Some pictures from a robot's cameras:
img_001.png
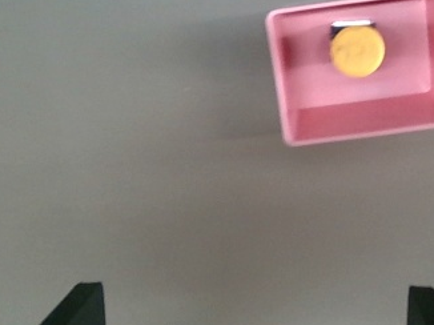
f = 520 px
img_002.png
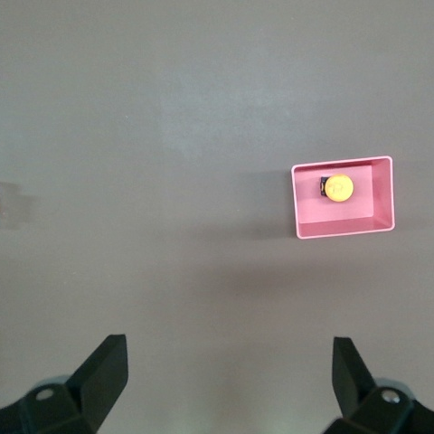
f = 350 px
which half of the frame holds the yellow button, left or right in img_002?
Right
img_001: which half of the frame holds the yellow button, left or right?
Right
